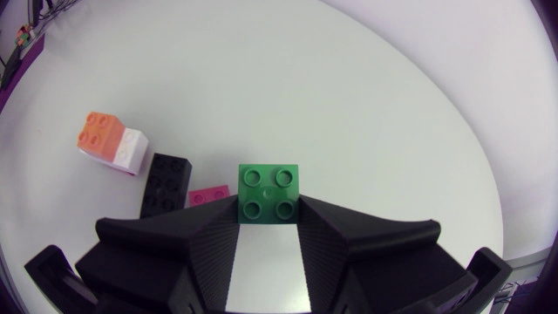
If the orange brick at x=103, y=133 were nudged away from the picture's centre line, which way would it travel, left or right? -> Left.
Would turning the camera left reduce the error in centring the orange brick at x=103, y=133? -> Yes.
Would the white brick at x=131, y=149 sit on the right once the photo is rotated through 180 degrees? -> Yes.
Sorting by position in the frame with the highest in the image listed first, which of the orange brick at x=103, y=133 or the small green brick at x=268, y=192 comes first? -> The orange brick.
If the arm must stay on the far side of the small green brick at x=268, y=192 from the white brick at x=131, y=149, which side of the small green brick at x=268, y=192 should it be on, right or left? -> Right.
